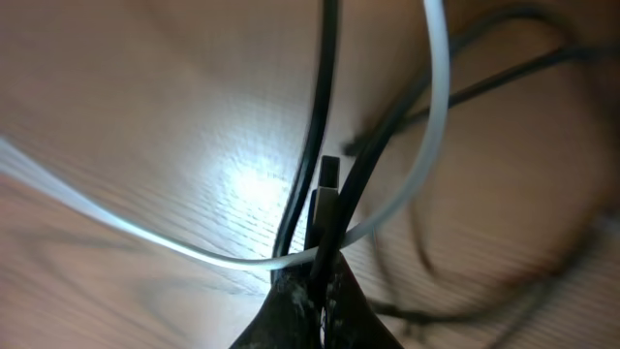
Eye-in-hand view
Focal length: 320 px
### What is the depth value of the point at (17, 159), in centimetres? Tell me briefly.
I'd estimate 20.9 cm.

### Is the point at (270, 124) farther from the camera than the point at (38, 280), or is it the other way around? Tell me briefly.
The point at (38, 280) is further away.

### Work out how far the point at (16, 314) is from the point at (418, 47). [centimetres] Tell me briefly.
About 36.9 cm, straight-line.

### Kindly provide the distance between the point at (270, 124) and the point at (77, 259). [centimetres] Tell me briefly.
Somewhere around 18.7 cm.

### camera to the point at (418, 47) distance pls
[centimetres] Tell me briefly.
It's roughly 14.5 cm from the lens.

